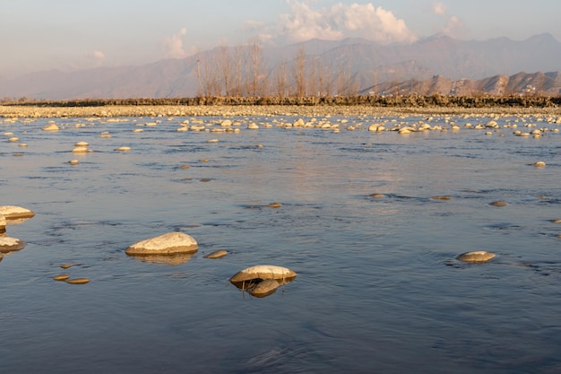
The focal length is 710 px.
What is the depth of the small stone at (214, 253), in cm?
755.5
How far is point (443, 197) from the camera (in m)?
11.41
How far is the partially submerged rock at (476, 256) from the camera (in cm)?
731.2
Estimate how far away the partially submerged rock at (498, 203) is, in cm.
1075.8
